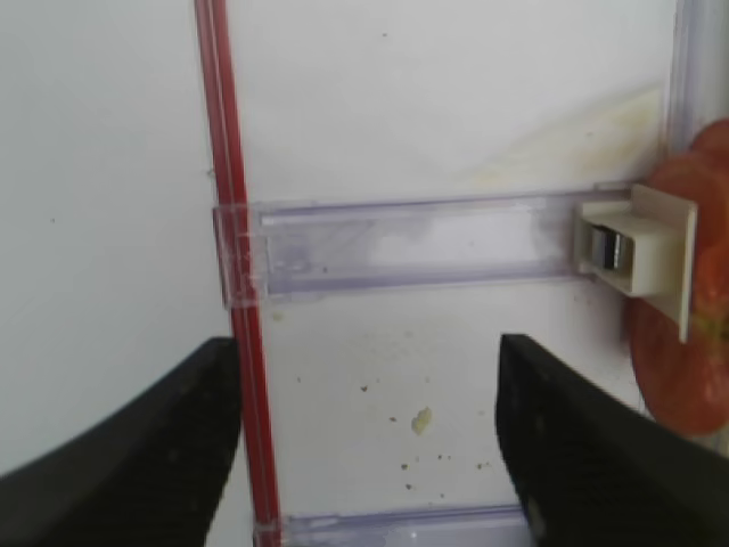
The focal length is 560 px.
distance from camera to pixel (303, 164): 206 mm
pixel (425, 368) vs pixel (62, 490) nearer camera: pixel (62, 490)
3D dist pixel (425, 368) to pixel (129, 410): 158 mm
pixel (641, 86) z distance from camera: 203 mm
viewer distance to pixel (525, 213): 214 mm
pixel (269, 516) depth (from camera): 246 mm
